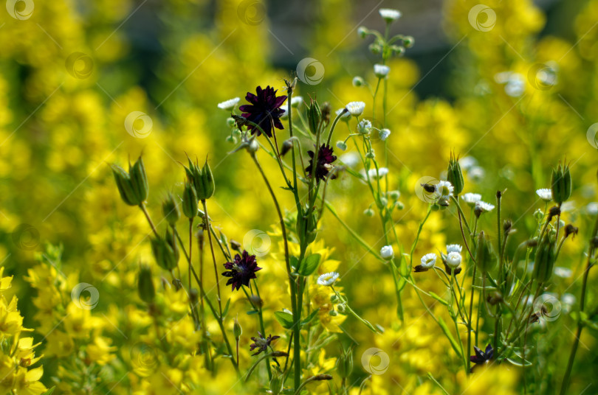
dist the seed pod at (139, 180) to the green leaf at (449, 336)? A rough figure will do.

23 centimetres

What's the spatial distance between the dark purple flower at (263, 110) and the spot at (195, 179)? A rough figure will do.

7 centimetres

So how far away from us is the seed pod at (139, 180) in this picture? A rough figure will do.

49 centimetres

What is the depth value of the dark purple flower at (263, 110)? A rough figure will do.

52 centimetres

